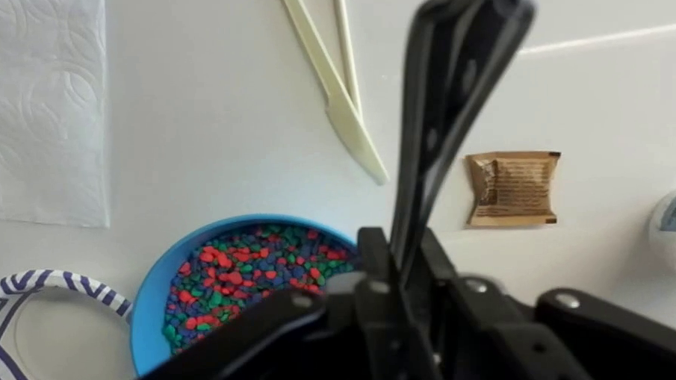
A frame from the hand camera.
Operator: is the pale knife near (327, 75) nearer to camera compared to the spoon near (447, 94)
Robot: no
Operator: Depth comparison between the spot at pixel (516, 345) and the brown packet near (514, 190): which is farther? Tell me briefly.
Robot: The farther one is the brown packet near (514, 190).
Operator: Which is further off, the spot at pixel (391, 251) or the spot at pixel (178, 274)? Tell me briefly.
Robot: It would be the spot at pixel (178, 274).
Operator: Compute the depth of the spot at pixel (325, 263) in camera coordinates. (in meters) Tell me briefly.
Robot: The depth is 0.339m.
Operator: the depth at the spot at pixel (33, 210)? (in meters) Tell me briefly.
Robot: About 0.374m from the camera.
Operator: Tell me how far into the scene the spot at pixel (519, 197) sits, measured from the camera. (in meters) Tell me briefly.
Robot: 0.367m, roughly.
Operator: The spot at pixel (488, 238) — depth? (in meters) Tell me briefly.
Robot: Its depth is about 0.382m.
